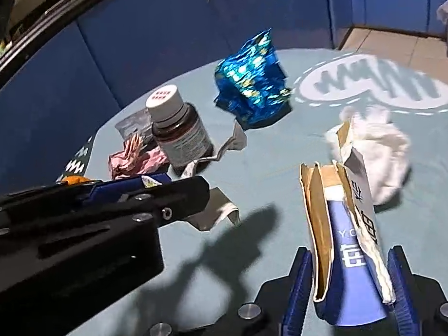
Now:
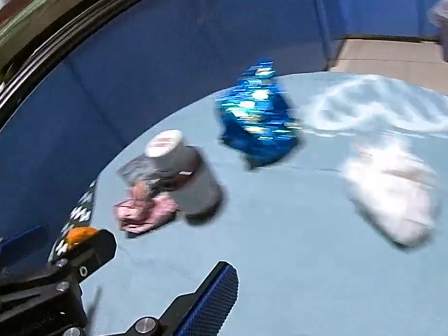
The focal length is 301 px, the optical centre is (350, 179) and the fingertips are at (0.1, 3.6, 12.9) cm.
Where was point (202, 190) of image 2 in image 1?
[192, 145]
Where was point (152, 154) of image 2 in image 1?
[149, 105]
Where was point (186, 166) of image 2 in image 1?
[180, 120]
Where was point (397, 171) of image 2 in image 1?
[375, 138]
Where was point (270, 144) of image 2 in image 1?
[263, 108]
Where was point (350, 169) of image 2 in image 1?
[333, 135]
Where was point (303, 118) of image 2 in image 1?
[297, 88]
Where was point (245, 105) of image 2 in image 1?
[243, 70]
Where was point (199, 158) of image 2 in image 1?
[194, 113]
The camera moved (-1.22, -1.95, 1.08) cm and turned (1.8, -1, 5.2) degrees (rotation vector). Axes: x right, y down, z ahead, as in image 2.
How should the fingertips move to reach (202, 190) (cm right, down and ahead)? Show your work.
Match in image 1: (192, 145)
Lens distortion: too large to triangulate
Depth by eye ≈ 21.5 cm
Right of the camera ≈ -11.6 cm
Down from the camera ≈ 0.9 cm
Offset = (right, down, depth) - fingertips = (-11.6, 0.9, 21.5) - (0.1, 3.6, 12.9) = (-11.7, -2.7, 8.6) cm
Between the fingers? no
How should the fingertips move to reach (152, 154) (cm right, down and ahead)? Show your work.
Match in image 1: (149, 105)
Lens distortion: too large to triangulate
Depth by eye ≈ 18.6 cm
Right of the camera ≈ -14.6 cm
Down from the camera ≈ -1.8 cm
Offset = (right, down, depth) - fingertips = (-14.6, -1.8, 18.6) - (0.1, 3.6, 12.9) = (-14.7, -5.4, 5.7) cm
Between the fingers? no
